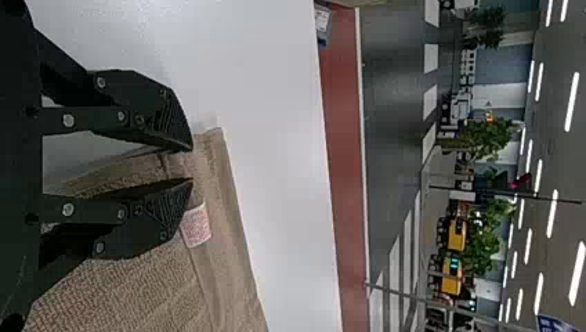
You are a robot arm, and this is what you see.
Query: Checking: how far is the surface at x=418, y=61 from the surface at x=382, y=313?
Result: Approximately 4.09 meters
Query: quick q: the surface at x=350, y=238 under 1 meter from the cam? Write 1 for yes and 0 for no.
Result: 0
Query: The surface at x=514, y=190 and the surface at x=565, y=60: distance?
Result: Approximately 4.11 meters
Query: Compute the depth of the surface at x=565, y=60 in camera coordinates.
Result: Approximately 7.01 meters
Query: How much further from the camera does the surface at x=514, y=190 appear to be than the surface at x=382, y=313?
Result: Approximately 1.27 meters
